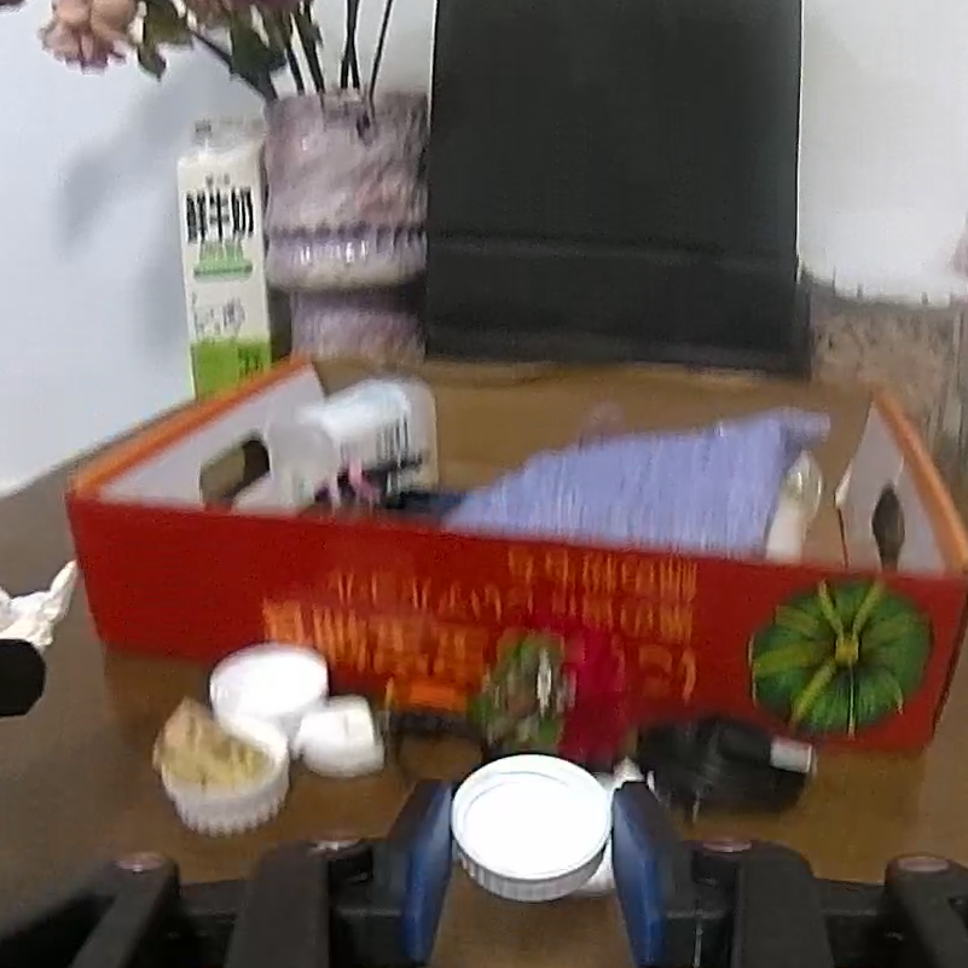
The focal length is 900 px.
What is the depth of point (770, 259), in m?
0.530
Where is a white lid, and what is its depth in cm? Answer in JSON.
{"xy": [531, 826], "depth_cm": 13.2}
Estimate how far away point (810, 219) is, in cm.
61.4
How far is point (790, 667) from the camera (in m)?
0.278
